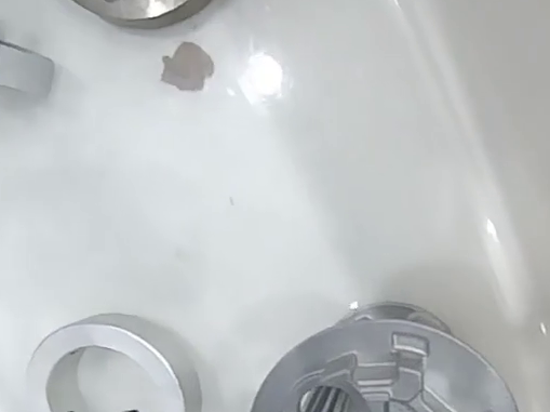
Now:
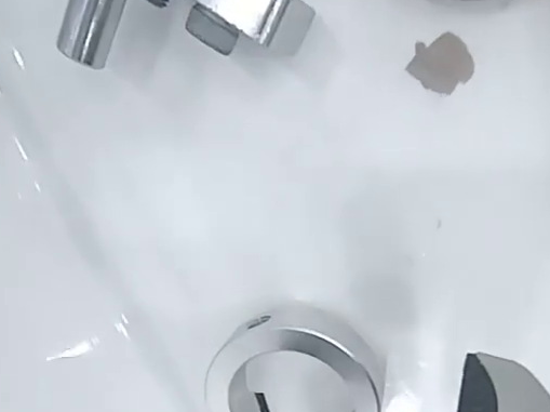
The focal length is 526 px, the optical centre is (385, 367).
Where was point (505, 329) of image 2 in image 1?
[301, 286]
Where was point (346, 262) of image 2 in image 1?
[143, 259]
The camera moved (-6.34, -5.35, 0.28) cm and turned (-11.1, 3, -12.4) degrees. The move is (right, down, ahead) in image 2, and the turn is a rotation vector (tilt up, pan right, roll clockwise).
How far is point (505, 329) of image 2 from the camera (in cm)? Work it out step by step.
Same point in image 1: (301, 286)
Lens distortion: small
Without the rotation = (301, 286) rotated by (11.1, -3, 12.4) degrees = (299, 156)
Disparity in x = 299 − 505 = -206 px
Pixels from centre = 299 − 385 = -86 px
Depth = (focal length × move right − pixels from centre × move ahead) ÷ disparity = (526 × (-6.34) − (-86) × 0.28) ÷ (-206) = (-3334.84 − (-24.08)) ÷ (-206) = -3310.76 ÷ (-206) = 16.1 cm
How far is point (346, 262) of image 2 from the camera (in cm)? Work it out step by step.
Same point in image 1: (143, 259)
Lens distortion: small
Without the rotation = (143, 259) rotated by (11.1, -3, 12.4) degrees = (133, 84)
Disparity in x = 133 − 346 = -213 px
Pixels from centre = 133 − 385 = -252 px
Depth = (focal length × move right − pixels from centre × move ahead) ÷ disparity = (526 × (-6.34) − (-252) × 0.28) ÷ (-213) = (-3334.84 − (-70.56)) ÷ (-213) = -3264.28 ÷ (-213) = 15.3 cm
